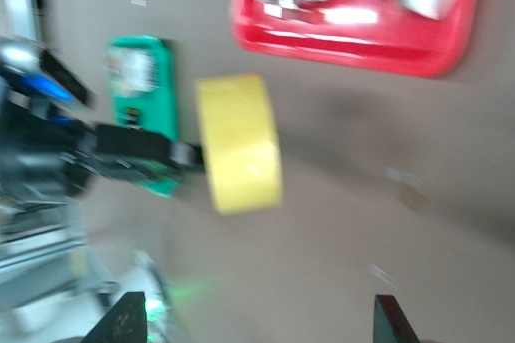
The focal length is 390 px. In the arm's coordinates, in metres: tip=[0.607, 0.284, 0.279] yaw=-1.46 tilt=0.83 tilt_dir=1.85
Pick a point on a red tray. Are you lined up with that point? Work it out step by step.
Red tray: at (377, 35)
Spot straight below the gripper: (501, 173)
Offset right in the image ~ -0.139 m
Offset up in the image ~ 0.129 m
Image right, in the arm's axes = (cos(yaw), sin(yaw)) = (cos(-1.46), sin(-1.46)) = (0.111, -0.994)
Image up, in the arm's axes = (-sin(yaw), cos(yaw)) = (0.994, 0.111)
Move = offset right * image right + offset up * image up = -0.139 * (0.111, -0.994) + 0.129 * (0.994, 0.111) = (0.113, 0.152) m
Goal = tip + move = (0.607, 0.284) + (0.113, 0.152) = (0.720, 0.436) m
Distance to move = sqrt(0.113**2 + 0.152**2) = 0.189 m
Lined up (within 0.02 m)? 0.189 >= 0.02, so no
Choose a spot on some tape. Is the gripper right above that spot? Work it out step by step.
Tape: at (241, 149)
Spot straight below the gripper: (501, 173)
Offset right in the image ~ -0.130 m
Offset up in the image ~ 0.035 m
Image right, in the arm's axes = (cos(yaw), sin(yaw)) = (cos(-1.46), sin(-1.46)) = (0.111, -0.994)
Image up, in the arm's axes = (-sin(yaw), cos(yaw)) = (0.994, 0.111)
Move = offset right * image right + offset up * image up = -0.130 * (0.111, -0.994) + 0.035 * (0.994, 0.111) = (0.020, 0.133) m
Goal = tip + move = (0.607, 0.284) + (0.020, 0.133) = (0.627, 0.417) m
Distance to move = sqrt(0.020**2 + 0.133**2) = 0.134 m
Lined up (within 0.02 m)? 0.134 >= 0.02, so no
